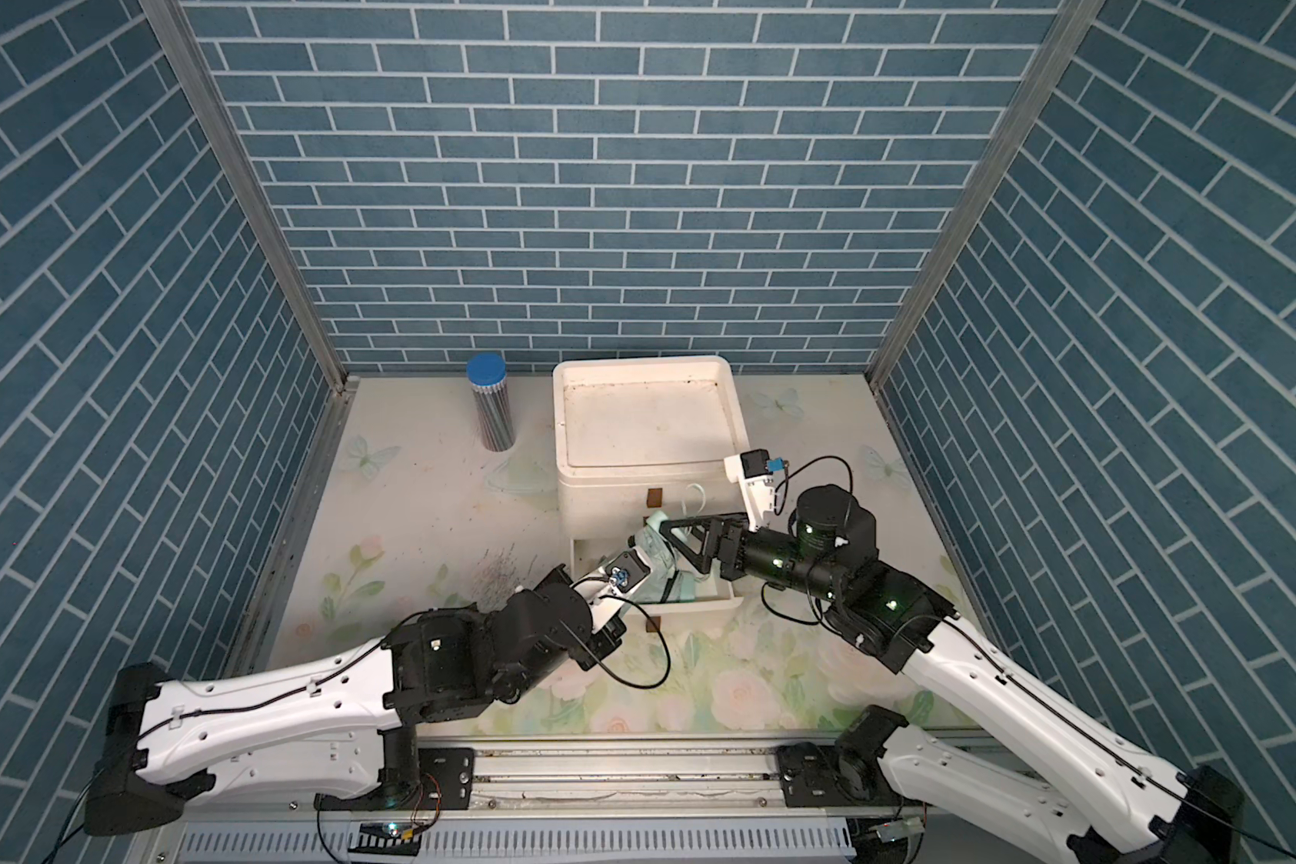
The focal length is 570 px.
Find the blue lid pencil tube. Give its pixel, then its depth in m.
(486, 372), 0.961 m
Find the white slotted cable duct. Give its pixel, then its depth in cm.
(823, 835), 71.7 cm
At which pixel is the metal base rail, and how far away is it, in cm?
(514, 780), 76.7 cm
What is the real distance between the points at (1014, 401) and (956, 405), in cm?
14.9
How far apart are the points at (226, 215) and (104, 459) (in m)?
0.443
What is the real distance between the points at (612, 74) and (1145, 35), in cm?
65.3
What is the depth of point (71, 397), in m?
0.628
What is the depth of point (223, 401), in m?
0.883
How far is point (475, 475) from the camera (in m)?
1.074
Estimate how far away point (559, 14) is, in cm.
75.7
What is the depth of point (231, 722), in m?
0.429
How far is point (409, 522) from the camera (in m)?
1.008
